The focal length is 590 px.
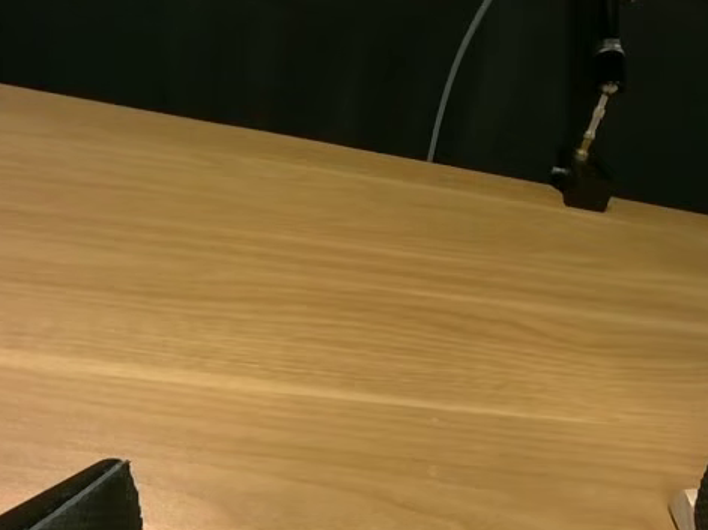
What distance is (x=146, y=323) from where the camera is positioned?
33.7 centimetres

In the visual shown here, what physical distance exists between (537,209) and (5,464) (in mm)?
472

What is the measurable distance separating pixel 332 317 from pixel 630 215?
39.2 centimetres

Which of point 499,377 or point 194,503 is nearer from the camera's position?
point 194,503

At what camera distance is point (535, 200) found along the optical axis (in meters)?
0.583

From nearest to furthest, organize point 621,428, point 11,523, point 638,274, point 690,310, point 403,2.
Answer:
point 11,523, point 621,428, point 690,310, point 638,274, point 403,2

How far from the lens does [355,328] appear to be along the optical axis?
0.363 meters

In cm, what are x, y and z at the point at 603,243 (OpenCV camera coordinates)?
(23.1, -2.0, 52.7)

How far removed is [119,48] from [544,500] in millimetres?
612

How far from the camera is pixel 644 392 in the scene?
35.5 cm

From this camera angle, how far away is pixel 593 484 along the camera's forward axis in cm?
28.7

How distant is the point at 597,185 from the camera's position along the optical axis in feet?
1.902

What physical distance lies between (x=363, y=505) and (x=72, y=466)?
0.124 meters

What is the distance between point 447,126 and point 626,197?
0.256m

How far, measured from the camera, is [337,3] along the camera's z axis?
620mm

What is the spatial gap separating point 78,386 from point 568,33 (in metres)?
0.583

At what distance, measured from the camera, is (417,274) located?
1.405 ft

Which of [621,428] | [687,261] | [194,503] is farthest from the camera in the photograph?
[687,261]

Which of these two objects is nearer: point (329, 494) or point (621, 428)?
point (329, 494)

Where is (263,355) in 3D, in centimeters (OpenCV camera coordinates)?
(-4.9, 5.0, 33.0)

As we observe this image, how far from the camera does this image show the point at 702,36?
63.1 centimetres

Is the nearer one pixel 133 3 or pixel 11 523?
pixel 11 523

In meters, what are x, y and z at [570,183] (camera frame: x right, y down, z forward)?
(0.221, -0.083, 0.588)
